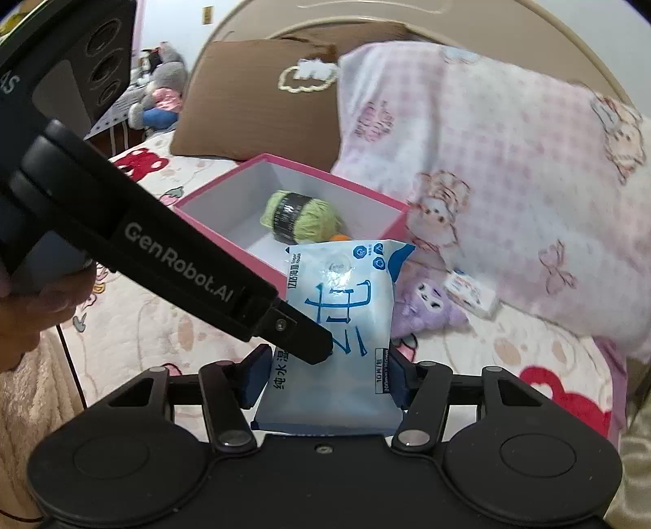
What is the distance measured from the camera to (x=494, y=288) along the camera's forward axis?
409mm

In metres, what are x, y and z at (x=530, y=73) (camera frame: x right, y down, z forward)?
(0.328, -0.331, 0.308)

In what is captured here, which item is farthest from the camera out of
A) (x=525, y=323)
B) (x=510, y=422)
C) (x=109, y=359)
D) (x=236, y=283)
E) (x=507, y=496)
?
(x=525, y=323)

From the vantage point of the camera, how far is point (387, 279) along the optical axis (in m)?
0.148

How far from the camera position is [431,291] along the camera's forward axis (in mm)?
388

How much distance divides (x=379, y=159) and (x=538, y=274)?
0.309 metres

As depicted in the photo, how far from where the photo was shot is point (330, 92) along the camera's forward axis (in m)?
0.515

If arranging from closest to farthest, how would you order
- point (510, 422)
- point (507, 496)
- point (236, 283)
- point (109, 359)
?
point (507, 496) → point (510, 422) → point (236, 283) → point (109, 359)

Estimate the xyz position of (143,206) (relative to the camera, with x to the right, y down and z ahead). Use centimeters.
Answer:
(-3.9, -1.7, 5.6)

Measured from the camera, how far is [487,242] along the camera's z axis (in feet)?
1.301

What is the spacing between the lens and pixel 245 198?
1.721ft

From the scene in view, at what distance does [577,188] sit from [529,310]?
7.90 inches

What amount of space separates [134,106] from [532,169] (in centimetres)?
140.7

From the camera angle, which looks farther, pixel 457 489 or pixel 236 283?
pixel 236 283

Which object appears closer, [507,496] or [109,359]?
[507,496]

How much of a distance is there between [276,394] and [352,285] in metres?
0.065

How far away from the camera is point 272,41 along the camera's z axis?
1.964 feet

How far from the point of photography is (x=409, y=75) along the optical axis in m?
0.392

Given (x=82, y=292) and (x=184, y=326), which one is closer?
(x=82, y=292)

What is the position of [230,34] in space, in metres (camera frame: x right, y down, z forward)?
(-0.300, -0.798, 0.699)

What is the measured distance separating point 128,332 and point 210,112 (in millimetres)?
605

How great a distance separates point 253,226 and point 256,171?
0.102 m

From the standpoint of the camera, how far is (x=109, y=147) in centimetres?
104.5
